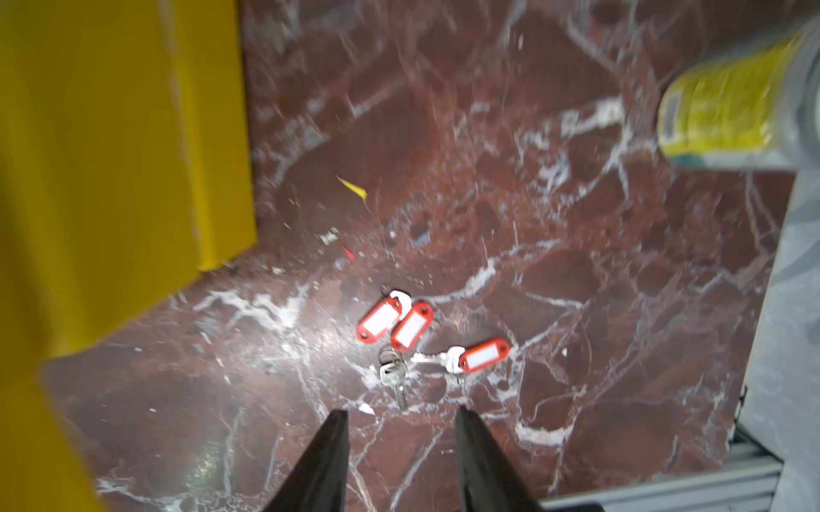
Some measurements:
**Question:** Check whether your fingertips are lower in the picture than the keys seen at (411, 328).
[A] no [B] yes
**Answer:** B

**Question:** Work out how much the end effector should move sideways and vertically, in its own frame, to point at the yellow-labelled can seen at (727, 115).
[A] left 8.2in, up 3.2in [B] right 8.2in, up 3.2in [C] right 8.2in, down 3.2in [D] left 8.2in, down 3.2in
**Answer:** B

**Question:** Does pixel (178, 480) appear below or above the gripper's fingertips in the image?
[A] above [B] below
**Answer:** B

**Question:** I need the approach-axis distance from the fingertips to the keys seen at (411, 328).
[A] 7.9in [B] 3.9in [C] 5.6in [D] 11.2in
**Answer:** C

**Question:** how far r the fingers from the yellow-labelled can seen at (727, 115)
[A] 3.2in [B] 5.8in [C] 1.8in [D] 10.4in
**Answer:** D

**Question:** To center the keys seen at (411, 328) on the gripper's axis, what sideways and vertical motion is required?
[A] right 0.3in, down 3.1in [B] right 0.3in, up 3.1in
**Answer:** A

